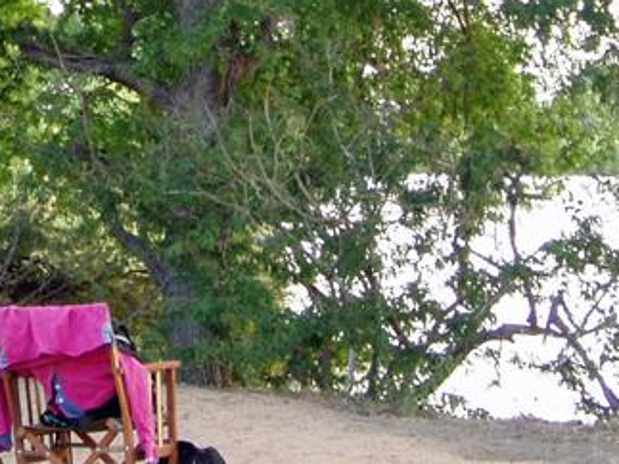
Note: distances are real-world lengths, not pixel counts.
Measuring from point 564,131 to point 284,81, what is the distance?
2625mm

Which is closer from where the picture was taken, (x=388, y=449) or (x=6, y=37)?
(x=388, y=449)

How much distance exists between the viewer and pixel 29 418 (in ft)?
25.5

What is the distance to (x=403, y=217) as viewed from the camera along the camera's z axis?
37.5 ft

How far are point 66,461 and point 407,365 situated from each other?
4261 millimetres

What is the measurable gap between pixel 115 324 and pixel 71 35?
757cm

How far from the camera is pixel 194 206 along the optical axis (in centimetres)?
1207

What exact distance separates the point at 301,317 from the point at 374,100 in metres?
1.62

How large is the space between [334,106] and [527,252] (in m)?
1.65

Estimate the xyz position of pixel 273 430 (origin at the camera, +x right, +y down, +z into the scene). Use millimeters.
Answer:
(-216, 1148, 10257)

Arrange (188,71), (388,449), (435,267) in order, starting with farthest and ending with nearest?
(188,71)
(435,267)
(388,449)

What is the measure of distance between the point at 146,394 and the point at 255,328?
4.48 m

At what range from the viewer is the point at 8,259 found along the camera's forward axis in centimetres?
1407

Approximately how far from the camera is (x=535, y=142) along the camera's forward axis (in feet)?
43.4

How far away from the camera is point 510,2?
37.9 ft

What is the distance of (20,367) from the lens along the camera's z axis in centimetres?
757

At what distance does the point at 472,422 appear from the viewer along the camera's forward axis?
36.6 feet

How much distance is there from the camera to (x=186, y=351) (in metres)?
12.2

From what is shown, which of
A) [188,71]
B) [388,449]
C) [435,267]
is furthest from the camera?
[188,71]

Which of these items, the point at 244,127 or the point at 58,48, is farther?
the point at 58,48

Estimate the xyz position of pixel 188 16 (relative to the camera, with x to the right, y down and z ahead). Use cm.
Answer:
(-94, -168, 1355)

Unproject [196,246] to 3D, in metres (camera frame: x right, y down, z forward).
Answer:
(-0.78, 0.10, 12.08)

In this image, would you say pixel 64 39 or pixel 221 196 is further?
pixel 64 39
